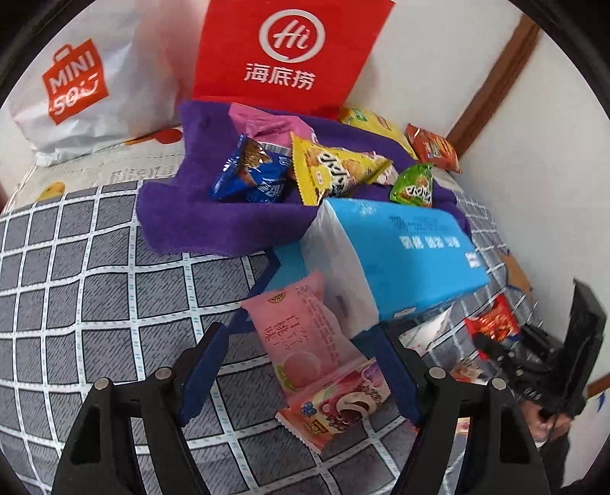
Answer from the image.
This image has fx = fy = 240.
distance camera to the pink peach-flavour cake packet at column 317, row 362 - 123 mm
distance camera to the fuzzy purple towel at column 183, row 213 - 128 mm
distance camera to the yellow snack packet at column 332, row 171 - 170 mm
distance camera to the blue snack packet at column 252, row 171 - 160 mm
